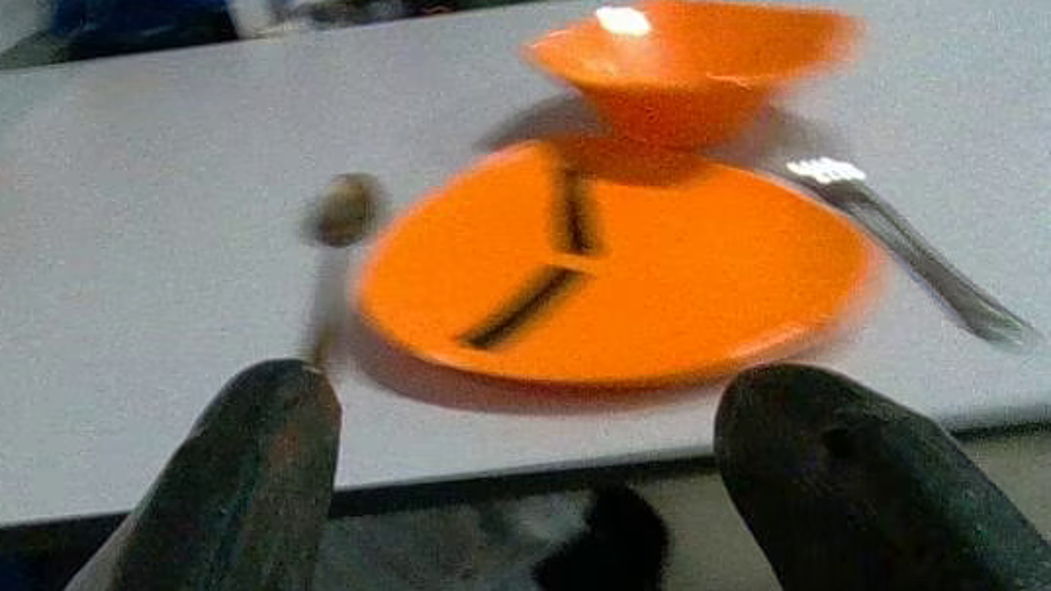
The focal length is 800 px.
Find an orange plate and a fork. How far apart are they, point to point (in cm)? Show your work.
Orange plate: at (500, 308), depth: about 35.5 cm
Fork: at (834, 181), depth: about 42.4 cm
Gap in the image plane: about 19.5 cm
Depth gap = 42.4 - 35.5 = 6.9 cm
Straight-line distance = sqrt(gap in the image plane^2 + depth gap^2) = sqrt(19.5^2 + 6.9^2) = 20.7 cm
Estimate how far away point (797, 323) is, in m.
0.314
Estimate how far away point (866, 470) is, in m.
0.073
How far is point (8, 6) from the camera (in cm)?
94.9
